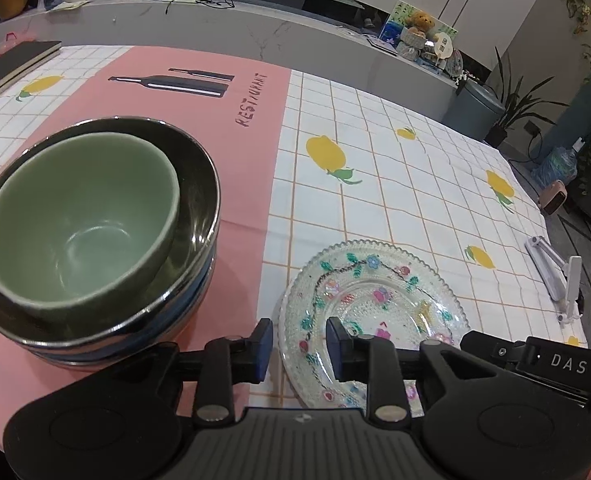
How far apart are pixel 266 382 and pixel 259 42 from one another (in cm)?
149.6

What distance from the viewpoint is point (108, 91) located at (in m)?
0.31

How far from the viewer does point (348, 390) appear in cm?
16.6

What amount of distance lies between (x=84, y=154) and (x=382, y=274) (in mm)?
216

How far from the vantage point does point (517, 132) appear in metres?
1.72

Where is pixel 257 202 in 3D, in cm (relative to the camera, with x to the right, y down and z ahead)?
(-3.3, -3.2, 26.1)

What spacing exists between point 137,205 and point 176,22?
151.6 cm

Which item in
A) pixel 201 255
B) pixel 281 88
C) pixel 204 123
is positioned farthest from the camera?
pixel 281 88

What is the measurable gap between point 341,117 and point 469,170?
234 mm

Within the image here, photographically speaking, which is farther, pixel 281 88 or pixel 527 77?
pixel 527 77

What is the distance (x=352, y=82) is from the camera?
4.551ft

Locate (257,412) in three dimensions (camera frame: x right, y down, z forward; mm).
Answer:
(-9, 38, 59)

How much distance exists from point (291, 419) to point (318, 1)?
71.71 inches

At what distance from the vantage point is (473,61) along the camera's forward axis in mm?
1380

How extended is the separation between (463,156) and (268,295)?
0.46 m

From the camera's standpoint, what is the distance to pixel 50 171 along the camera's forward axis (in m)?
0.12

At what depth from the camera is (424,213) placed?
327mm

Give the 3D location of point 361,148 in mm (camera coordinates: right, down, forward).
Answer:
(83, -117, 367)

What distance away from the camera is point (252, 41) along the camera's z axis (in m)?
1.23

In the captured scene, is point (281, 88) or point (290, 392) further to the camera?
point (281, 88)

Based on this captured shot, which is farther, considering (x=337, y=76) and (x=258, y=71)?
(x=337, y=76)

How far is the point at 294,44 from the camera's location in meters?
1.24

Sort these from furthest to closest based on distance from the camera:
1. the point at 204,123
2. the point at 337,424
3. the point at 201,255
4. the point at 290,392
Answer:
the point at 204,123, the point at 290,392, the point at 201,255, the point at 337,424
